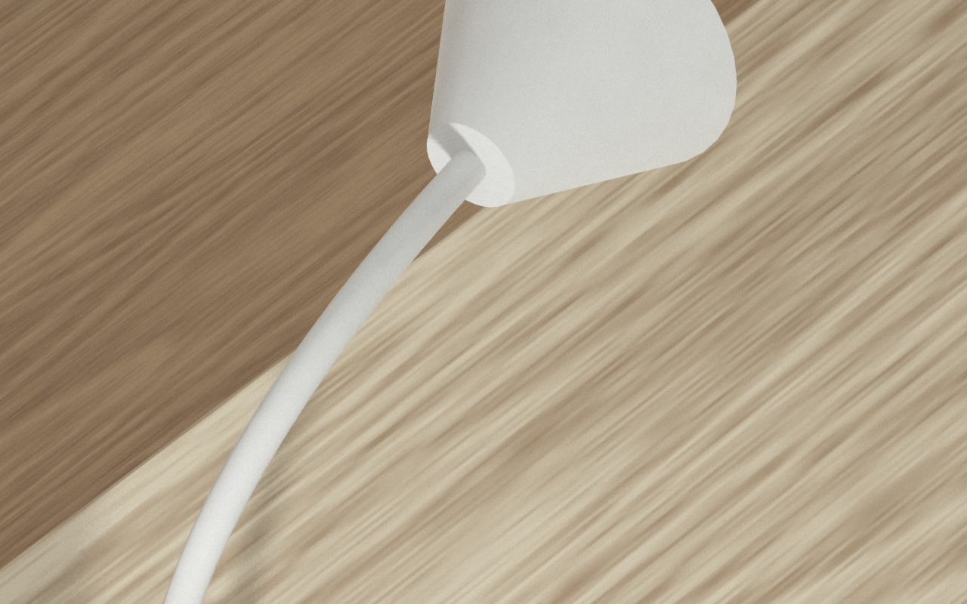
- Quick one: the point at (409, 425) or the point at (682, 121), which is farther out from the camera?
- the point at (409, 425)
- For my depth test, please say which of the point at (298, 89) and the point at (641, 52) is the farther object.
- the point at (298, 89)
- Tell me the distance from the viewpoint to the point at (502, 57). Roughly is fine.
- 98 centimeters
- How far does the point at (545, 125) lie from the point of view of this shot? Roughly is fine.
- 98 centimeters
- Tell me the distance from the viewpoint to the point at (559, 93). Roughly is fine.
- 98 centimeters
